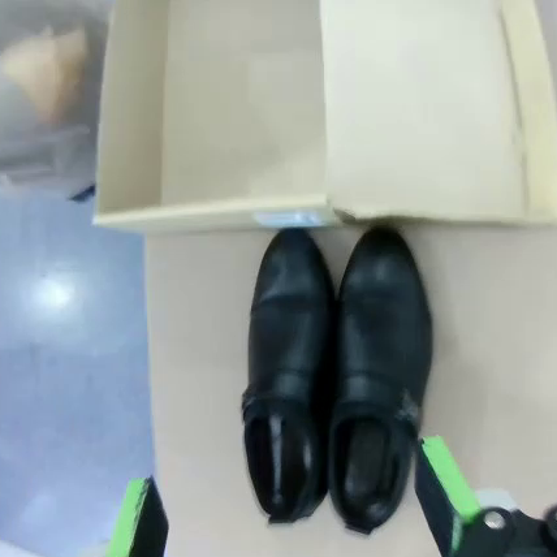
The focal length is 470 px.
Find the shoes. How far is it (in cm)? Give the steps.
Pixel: (376, 350)
Endpoints: (371, 532), (391, 230)
Span in the image = √((391 − 371)² + (532 − 230)²) = 303 px
Real span ≈ 27.3 cm
Distance = focal length × real span / span in the image = 470 × 27.3 / 303 = 42.3 cm
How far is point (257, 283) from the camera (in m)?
0.45
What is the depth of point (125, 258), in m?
1.53
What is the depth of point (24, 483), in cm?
180.9
